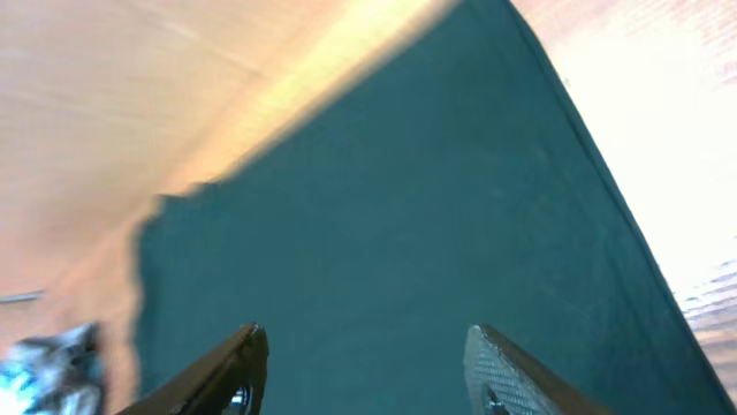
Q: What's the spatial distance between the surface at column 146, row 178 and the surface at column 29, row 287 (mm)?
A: approx 519 mm
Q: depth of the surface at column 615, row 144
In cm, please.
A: About 22.4 cm from the camera.
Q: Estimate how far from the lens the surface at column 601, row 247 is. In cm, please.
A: I'd estimate 22.1 cm.
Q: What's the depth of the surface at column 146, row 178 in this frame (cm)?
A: That's 57.9 cm.
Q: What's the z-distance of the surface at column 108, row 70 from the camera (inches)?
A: The depth is 15.4 in.
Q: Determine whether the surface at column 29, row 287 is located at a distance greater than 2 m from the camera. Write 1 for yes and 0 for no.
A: 0
